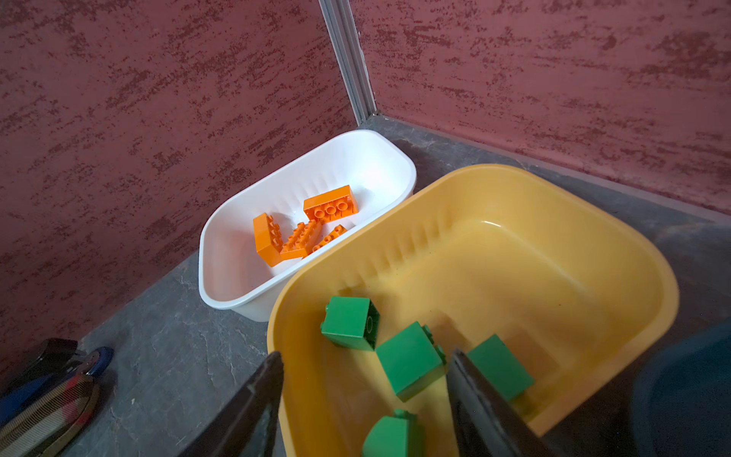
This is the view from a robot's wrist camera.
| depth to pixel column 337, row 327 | 0.214m |
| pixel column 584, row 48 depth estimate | 0.231m |
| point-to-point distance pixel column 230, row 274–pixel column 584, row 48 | 0.409m |
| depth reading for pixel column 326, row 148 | 0.349m |
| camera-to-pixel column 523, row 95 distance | 0.297m |
